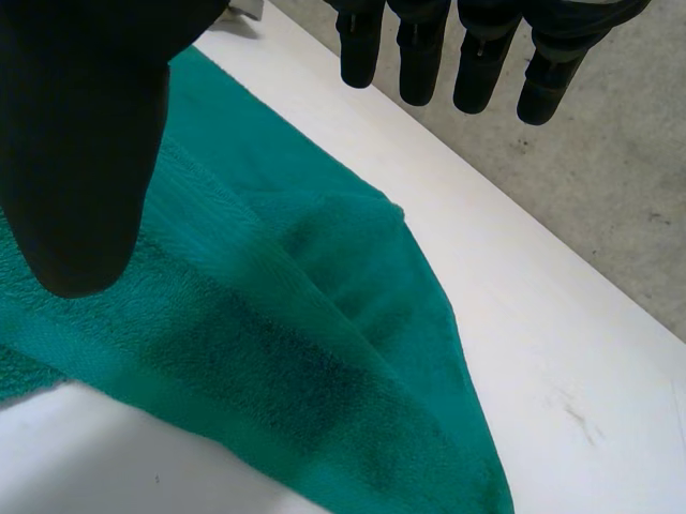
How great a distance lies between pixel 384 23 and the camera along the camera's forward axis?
0.702m

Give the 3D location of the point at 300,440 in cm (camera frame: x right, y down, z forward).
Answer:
(-1.8, 8.9, 20.1)

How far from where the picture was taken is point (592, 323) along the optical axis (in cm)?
47.7

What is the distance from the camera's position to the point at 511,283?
440mm

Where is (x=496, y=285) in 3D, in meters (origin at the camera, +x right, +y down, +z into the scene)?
(0.156, 0.032, 0.418)

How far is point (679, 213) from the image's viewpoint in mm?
570

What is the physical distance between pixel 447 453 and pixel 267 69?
47.0 centimetres

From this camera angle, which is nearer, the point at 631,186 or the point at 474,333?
the point at 474,333

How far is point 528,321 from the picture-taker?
0.399 metres

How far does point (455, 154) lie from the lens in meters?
0.692

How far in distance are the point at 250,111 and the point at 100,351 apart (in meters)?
0.288

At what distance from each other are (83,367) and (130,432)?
0.033 m

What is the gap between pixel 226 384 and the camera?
0.652 feet

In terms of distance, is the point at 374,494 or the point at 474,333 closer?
the point at 374,494

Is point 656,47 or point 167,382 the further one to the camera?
point 656,47

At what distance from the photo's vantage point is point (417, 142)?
2.048 ft

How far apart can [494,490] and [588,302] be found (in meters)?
0.368

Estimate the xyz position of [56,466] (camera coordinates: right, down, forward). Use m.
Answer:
(-0.101, 0.076, 0.149)

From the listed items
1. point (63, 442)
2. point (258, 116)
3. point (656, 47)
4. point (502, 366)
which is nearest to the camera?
point (63, 442)

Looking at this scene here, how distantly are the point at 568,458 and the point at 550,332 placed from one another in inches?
5.55

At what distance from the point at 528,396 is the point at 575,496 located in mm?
68

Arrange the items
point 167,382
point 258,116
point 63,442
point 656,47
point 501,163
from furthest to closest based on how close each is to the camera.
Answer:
1. point 501,163
2. point 656,47
3. point 258,116
4. point 167,382
5. point 63,442

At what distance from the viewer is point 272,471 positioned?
185mm
